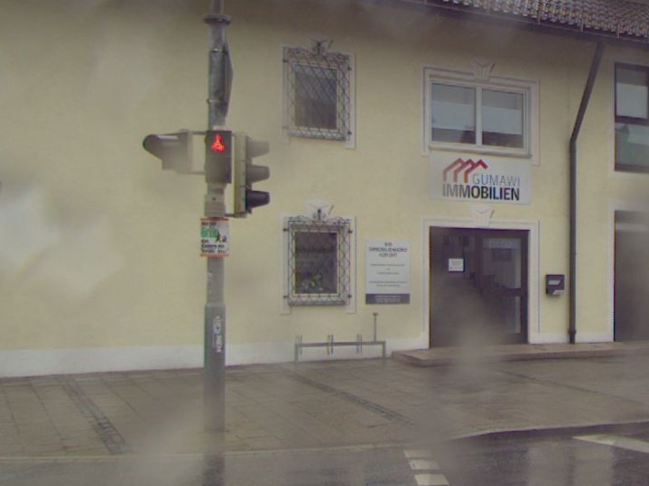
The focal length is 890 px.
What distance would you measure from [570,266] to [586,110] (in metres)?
3.03

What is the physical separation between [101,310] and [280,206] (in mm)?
3191

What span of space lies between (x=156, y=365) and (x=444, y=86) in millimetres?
7187

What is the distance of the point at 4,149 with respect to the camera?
45.2 ft

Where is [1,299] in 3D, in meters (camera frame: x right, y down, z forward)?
(-4.54, 0.80, 13.66)

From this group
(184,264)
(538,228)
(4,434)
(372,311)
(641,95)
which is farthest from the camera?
(641,95)

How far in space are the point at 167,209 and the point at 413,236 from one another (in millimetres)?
4262

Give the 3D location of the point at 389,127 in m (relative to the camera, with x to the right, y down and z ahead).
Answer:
(1.18, -1.96, 15.83)

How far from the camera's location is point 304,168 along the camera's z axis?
1527 cm

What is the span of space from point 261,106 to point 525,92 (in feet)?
17.2

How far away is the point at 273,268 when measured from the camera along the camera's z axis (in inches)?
592

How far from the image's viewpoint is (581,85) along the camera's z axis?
16.7 metres

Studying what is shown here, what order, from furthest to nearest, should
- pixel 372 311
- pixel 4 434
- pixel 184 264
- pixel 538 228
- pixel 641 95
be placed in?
pixel 641 95 > pixel 538 228 > pixel 372 311 > pixel 184 264 > pixel 4 434

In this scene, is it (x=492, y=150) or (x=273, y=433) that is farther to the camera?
(x=492, y=150)

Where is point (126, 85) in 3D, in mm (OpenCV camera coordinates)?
(-2945, -2309, 14355)

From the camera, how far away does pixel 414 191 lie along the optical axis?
1597cm

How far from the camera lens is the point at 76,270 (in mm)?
14017

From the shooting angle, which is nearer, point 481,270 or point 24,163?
point 24,163

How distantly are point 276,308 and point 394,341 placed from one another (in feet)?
7.22

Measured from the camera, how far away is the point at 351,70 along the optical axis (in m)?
15.6

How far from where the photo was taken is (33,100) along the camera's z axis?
45.7ft

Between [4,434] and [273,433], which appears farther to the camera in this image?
[273,433]

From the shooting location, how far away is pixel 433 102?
53.7 ft
